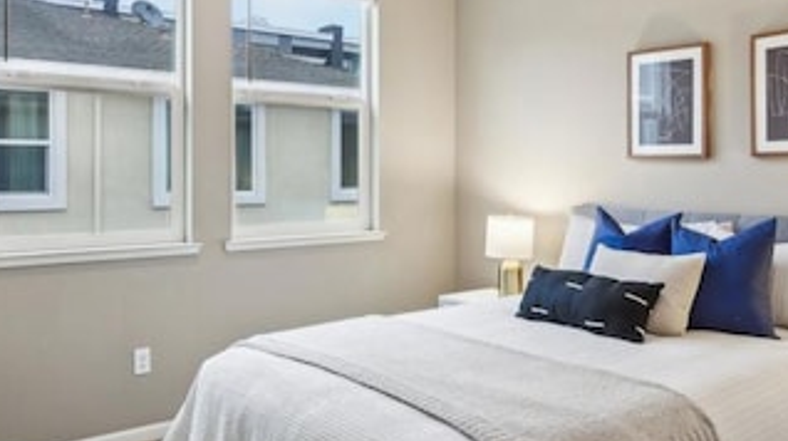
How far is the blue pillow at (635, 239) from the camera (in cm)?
314.8
